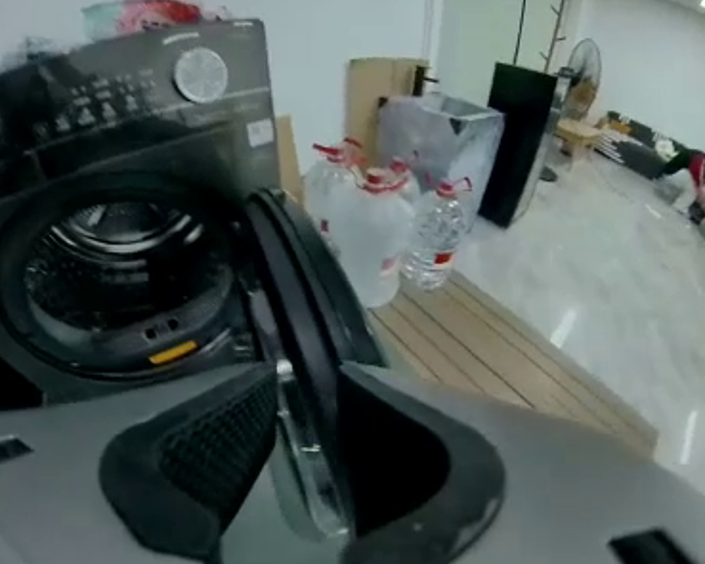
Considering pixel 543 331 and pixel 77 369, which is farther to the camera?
pixel 543 331

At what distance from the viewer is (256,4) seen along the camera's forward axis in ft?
2.29

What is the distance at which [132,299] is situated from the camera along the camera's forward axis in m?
0.47

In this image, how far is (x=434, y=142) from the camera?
1222 millimetres

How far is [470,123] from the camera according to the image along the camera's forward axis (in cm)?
114.3

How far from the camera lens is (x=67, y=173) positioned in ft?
0.72

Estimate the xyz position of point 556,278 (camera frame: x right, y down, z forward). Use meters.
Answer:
(1.261, 0.019, 1.657)

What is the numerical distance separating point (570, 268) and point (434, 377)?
1.43 m

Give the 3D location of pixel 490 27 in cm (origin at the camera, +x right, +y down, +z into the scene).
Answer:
(120.6, -194.9, 170.6)

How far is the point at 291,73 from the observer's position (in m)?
0.97

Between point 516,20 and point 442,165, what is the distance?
226.6 centimetres

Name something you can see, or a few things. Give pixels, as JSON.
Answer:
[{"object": "door", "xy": [291, 287]}]

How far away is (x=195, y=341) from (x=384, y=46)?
4.994 feet

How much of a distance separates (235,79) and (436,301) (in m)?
1.16

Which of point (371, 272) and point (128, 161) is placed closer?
point (128, 161)

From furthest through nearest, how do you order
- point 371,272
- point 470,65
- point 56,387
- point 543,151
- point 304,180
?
1. point 470,65
2. point 543,151
3. point 304,180
4. point 371,272
5. point 56,387

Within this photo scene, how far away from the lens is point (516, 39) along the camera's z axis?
2.05 metres

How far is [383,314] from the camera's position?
45.49 inches
